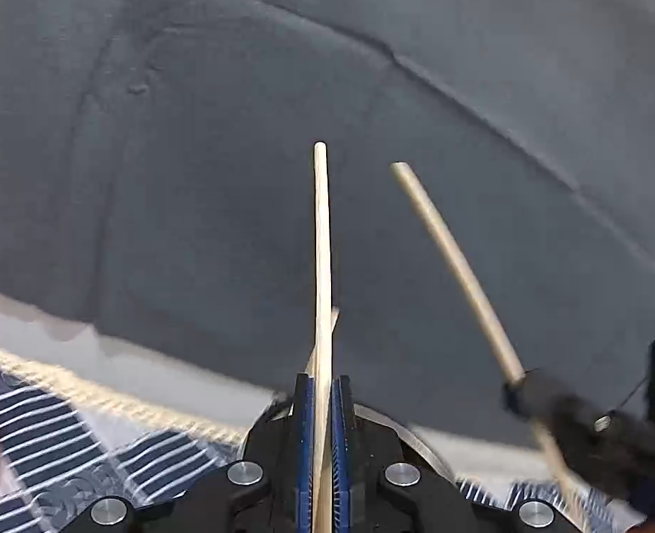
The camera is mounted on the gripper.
Can you tell me whether pixel x=511, y=456 or pixel x=99, y=153 is closer to the camera? Answer in a sentence.

Pixel x=511, y=456 and pixel x=99, y=153 differ in depth, and the closer of them is pixel x=99, y=153.

What's the depth of pixel x=489, y=122 in this frame? Give it in centimetres. Answer in a sentence.

The camera sees pixel x=489, y=122 at a depth of 31.7 cm.

Which of pixel x=472, y=519 or pixel x=20, y=185 is the shorter distance from the camera? Answer in a sentence.

Of pixel x=472, y=519 and pixel x=20, y=185, the lower depth value goes to pixel x=472, y=519.

